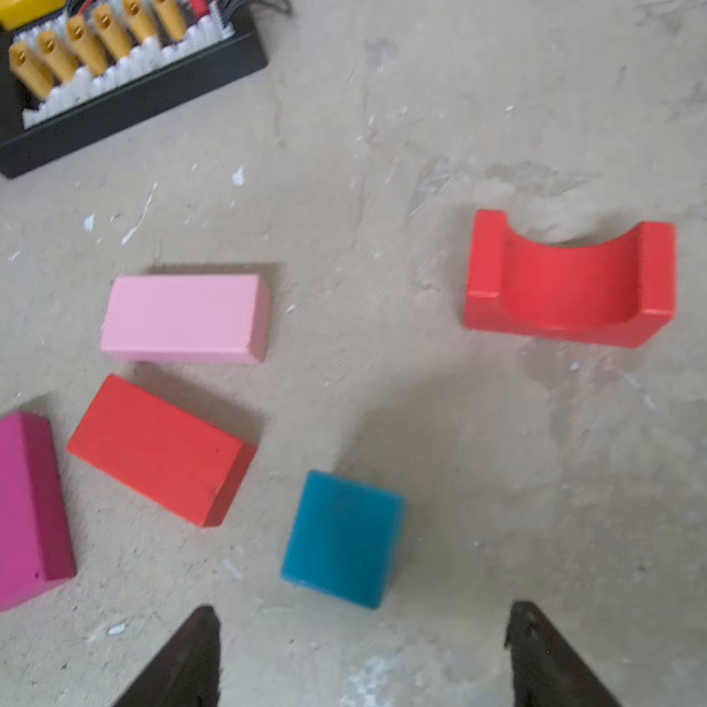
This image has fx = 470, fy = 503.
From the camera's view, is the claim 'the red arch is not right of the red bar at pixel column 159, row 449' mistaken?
yes
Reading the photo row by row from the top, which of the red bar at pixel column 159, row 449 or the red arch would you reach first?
the red arch
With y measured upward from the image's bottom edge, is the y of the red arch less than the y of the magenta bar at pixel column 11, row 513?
no
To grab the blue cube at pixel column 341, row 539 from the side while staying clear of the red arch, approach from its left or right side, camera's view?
left
